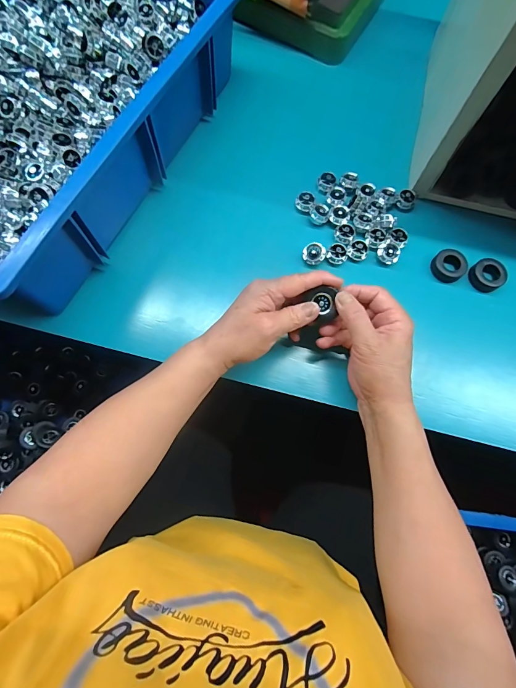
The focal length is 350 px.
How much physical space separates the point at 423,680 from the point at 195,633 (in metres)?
0.179

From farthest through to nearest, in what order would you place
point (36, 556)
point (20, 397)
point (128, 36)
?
point (20, 397) → point (128, 36) → point (36, 556)

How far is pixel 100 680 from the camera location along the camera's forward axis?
17.2 centimetres

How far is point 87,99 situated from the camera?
1.359ft

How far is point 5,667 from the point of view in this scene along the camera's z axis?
0.173 m

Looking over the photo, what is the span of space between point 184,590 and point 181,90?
47.7 cm

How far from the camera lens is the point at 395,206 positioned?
450mm

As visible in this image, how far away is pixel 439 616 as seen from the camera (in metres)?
0.269

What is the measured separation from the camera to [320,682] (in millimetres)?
195

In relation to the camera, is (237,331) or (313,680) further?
(237,331)

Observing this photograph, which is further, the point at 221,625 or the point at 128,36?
the point at 128,36

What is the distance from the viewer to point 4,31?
1.344ft

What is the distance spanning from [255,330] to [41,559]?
0.229 meters

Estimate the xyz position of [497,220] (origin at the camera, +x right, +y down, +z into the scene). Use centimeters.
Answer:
(31.2, -16.1, 45.6)

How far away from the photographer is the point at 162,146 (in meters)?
0.400

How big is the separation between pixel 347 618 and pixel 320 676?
5.3cm

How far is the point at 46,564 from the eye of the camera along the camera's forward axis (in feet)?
0.790

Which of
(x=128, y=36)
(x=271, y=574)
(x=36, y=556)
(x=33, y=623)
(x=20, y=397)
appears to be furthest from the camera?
(x=20, y=397)

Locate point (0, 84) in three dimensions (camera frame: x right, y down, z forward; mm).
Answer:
(-303, -306, 413)

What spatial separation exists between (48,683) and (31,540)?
98mm

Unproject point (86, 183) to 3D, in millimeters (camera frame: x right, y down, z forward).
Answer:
(-153, -143, 312)

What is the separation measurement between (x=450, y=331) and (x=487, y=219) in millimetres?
172
